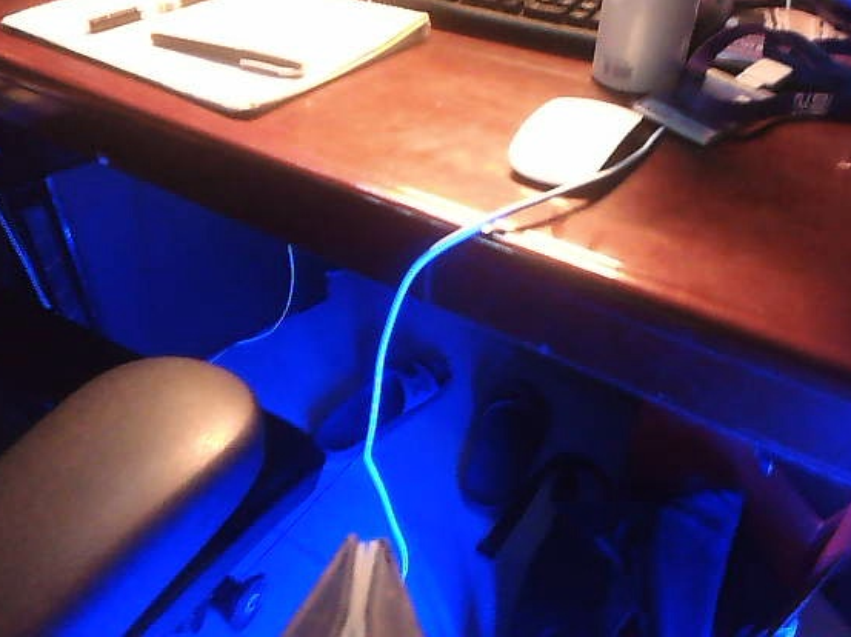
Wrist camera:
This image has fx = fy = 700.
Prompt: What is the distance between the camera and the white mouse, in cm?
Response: About 43.3 centimeters.

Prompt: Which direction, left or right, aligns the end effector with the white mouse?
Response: Right.

